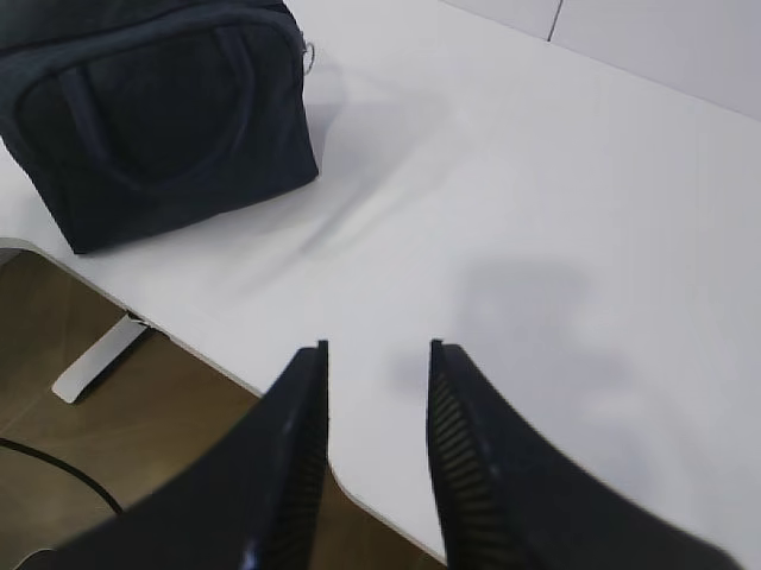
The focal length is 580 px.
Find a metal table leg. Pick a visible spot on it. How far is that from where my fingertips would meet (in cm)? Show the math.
Where the fingertips would meet: pixel (377, 385), depth: about 12.1 cm
Metal table leg: pixel (101, 358), depth: about 124.4 cm
Ahead = object depth - fingertip depth = 124.4 - 12.1 = 112.3 cm
Right of the fingertips: about -59.4 cm
Down from the fingertips: about 17.6 cm
Distance = sqrt(ahead^2 + right^2 + down^2) = sqrt(112.3^2 + (-59.4)^2 + 17.6^2) = 128.3 cm
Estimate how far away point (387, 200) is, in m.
0.569
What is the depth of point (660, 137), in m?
0.638
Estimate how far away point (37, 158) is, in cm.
42.8
